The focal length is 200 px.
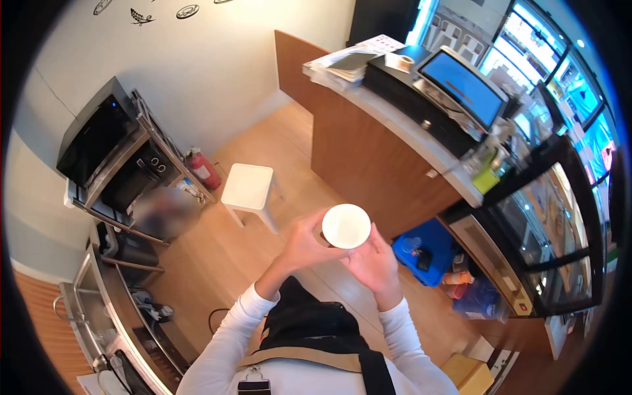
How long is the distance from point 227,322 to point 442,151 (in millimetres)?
708

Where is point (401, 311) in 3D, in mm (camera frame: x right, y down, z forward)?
(162, 217, 312)

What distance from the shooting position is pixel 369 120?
0.656 metres

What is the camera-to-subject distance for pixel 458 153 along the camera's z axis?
0.489 m

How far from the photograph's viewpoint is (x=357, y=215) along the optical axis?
300 millimetres

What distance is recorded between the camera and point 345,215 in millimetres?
301

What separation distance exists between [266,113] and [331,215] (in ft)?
5.046

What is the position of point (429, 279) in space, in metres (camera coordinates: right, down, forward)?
(0.683, 0.504, 1.007)

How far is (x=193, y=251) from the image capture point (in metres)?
1.249

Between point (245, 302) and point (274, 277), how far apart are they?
3.41 inches

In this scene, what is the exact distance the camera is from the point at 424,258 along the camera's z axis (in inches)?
41.89

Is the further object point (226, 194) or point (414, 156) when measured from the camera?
point (226, 194)

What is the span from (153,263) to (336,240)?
1592mm

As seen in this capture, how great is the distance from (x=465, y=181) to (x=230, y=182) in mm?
1043

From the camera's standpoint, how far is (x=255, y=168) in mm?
1005

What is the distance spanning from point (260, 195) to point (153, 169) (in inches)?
25.24

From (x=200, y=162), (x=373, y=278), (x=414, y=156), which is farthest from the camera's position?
(x=200, y=162)

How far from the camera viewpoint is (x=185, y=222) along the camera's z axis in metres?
1.211

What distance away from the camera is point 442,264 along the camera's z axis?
42.29 inches

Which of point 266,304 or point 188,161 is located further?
point 188,161

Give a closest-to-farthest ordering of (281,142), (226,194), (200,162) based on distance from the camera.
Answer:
1. (226,194)
2. (200,162)
3. (281,142)

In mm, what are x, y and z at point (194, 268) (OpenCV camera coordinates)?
(-895, 537, 1237)

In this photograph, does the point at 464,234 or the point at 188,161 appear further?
the point at 188,161
